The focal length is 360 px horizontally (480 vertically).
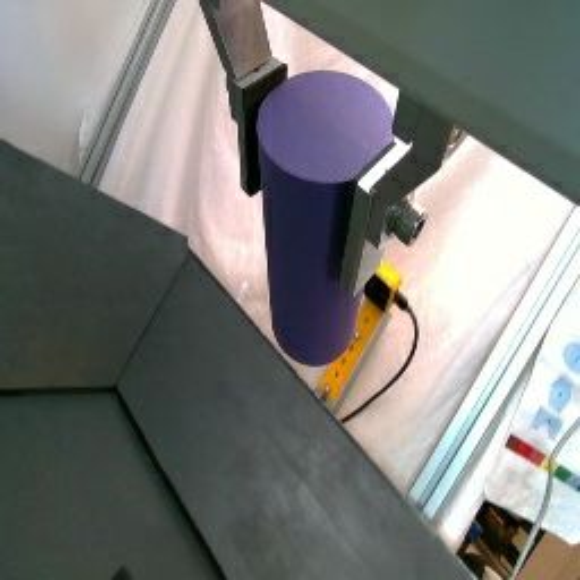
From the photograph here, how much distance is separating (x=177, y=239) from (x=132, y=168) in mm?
360

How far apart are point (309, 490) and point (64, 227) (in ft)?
1.289

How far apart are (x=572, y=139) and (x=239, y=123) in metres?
0.106

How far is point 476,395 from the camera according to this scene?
48.3 centimetres

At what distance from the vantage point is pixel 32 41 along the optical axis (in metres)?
0.791

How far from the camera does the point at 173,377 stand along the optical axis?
0.503 metres

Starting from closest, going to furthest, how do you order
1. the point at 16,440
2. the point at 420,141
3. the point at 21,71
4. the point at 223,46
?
the point at 420,141, the point at 223,46, the point at 16,440, the point at 21,71

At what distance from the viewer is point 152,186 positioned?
0.841 metres

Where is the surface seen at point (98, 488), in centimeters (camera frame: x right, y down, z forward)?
(-19.4, 15.4, 36.9)

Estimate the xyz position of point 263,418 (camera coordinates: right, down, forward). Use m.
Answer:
(-0.026, 0.128, 0.481)

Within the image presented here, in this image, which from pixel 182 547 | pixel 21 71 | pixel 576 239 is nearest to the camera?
pixel 182 547

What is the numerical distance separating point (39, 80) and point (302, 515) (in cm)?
91.9

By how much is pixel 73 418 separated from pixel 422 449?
1.544 ft

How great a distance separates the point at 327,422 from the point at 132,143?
72.7 centimetres

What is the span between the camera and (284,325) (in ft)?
0.537

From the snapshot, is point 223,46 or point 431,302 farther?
point 431,302

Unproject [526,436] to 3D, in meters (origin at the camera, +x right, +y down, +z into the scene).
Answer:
(0.324, 0.143, 0.466)

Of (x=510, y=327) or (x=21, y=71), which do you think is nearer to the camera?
(x=510, y=327)

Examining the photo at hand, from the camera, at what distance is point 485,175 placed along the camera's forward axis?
21.82 inches

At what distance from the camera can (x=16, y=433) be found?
0.353 m

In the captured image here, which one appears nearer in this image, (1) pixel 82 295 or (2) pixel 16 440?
(2) pixel 16 440

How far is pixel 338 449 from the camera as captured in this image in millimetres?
467

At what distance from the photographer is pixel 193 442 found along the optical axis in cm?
45.4
